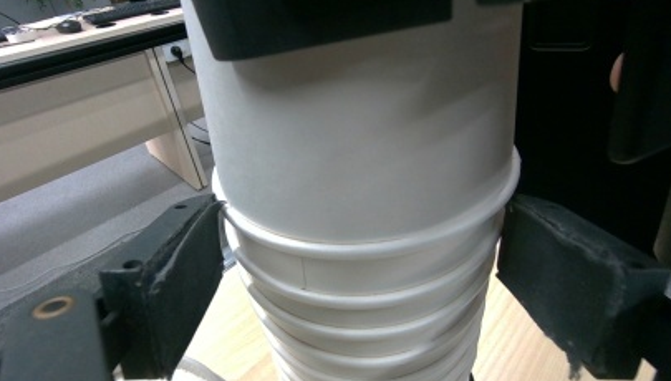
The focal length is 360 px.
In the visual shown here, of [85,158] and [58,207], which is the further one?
[58,207]

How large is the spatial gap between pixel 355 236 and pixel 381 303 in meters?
0.018

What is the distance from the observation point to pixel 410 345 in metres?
0.087

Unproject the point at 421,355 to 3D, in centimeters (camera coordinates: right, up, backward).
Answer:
(2.1, -4.1, -8.9)

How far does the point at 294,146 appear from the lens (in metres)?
0.063

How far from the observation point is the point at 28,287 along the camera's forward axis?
4.277 ft

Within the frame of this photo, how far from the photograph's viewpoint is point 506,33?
62 millimetres

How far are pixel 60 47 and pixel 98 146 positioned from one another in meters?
0.644

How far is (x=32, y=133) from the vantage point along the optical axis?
1.160 meters

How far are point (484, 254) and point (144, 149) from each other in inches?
89.63

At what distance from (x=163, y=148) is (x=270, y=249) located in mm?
1877

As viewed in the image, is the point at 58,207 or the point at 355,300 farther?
the point at 58,207

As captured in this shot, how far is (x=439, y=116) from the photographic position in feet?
0.201

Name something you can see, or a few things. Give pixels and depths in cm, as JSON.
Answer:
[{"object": "cup rims", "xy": [362, 294], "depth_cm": 7.7}]

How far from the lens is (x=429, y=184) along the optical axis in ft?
0.220

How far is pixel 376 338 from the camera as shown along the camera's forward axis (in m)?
0.083

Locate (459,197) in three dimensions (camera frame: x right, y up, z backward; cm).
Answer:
(2.5, -0.1, -7.2)

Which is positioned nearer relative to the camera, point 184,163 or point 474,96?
point 474,96
